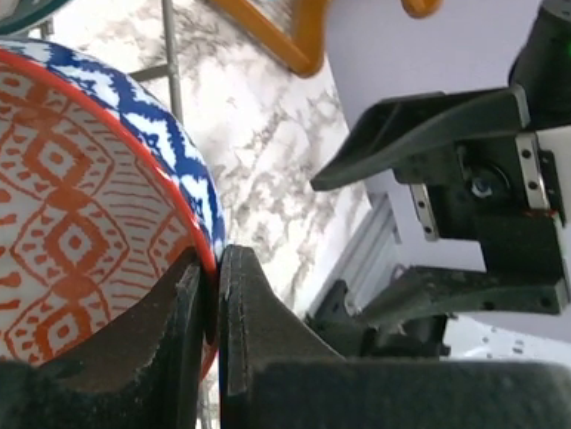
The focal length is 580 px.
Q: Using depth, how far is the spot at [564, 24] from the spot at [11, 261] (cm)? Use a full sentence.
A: From the spot at [564, 24] to the spot at [11, 261] it is 33.3 centimetres.
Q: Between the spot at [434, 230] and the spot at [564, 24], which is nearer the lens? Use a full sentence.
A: Weighing the spot at [564, 24] against the spot at [434, 230] for camera distance, the nearer is the spot at [564, 24].
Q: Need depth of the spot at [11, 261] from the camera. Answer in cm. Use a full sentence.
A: The spot at [11, 261] appears at a camera distance of 18.3 centimetres.
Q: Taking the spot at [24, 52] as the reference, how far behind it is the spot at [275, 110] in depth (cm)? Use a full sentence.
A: Relative to the spot at [24, 52], the spot at [275, 110] is further back by 51.3 centimetres.
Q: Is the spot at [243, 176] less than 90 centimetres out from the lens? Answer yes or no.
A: Yes
